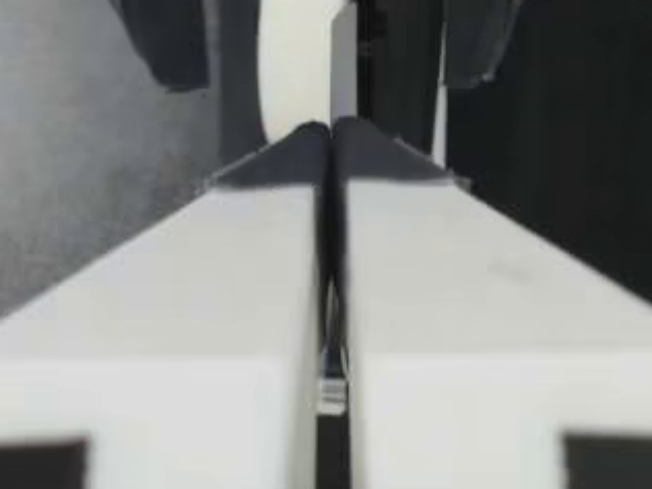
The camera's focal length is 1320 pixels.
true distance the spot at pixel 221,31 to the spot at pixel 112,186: 7 centimetres
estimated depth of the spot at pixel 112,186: 38 centimetres
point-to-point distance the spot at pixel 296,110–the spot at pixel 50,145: 10 centimetres
